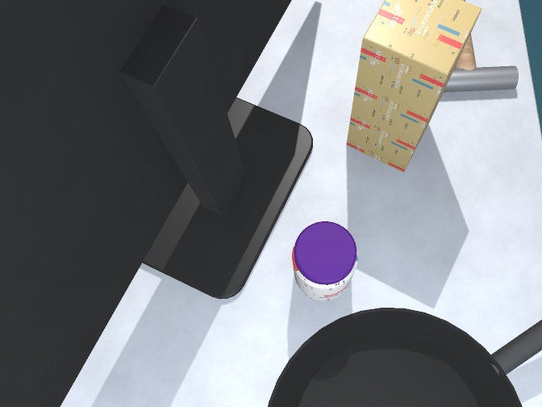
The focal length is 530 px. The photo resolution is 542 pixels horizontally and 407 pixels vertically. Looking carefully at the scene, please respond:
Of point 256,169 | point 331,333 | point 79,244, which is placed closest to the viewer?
point 79,244

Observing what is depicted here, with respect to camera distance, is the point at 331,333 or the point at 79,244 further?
the point at 331,333

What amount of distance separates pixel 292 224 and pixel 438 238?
16.0 cm

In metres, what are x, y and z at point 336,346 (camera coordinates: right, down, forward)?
(0.066, 0.143, 0.528)

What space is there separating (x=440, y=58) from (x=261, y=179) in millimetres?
251

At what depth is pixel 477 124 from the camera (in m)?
0.61

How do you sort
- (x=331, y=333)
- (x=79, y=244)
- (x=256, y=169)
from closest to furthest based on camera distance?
1. (x=79, y=244)
2. (x=331, y=333)
3. (x=256, y=169)

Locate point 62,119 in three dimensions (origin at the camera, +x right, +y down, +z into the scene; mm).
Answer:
(-117, -47, 305)

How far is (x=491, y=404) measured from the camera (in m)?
0.50

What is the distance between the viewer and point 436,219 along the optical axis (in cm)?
57.6

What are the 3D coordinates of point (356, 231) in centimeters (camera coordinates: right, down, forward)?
(9.4, 3.1, 57.8)

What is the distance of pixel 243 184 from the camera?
23.40 inches

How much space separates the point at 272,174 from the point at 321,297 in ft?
0.49

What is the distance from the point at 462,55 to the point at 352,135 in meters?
0.17

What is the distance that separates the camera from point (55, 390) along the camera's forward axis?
1.450 ft

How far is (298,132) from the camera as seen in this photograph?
2.001ft

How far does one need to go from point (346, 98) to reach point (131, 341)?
364mm

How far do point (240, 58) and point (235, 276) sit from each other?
0.22 m

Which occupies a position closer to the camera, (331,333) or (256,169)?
(331,333)

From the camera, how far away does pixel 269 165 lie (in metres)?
0.60

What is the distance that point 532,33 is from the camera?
4.447 feet

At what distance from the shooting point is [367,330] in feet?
1.72
